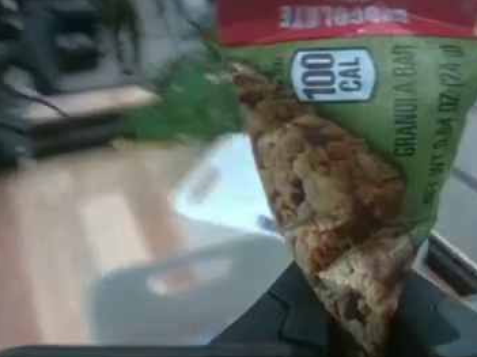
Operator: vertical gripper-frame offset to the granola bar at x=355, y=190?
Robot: Up 0.027m
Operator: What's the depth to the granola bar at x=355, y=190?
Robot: 0.075m
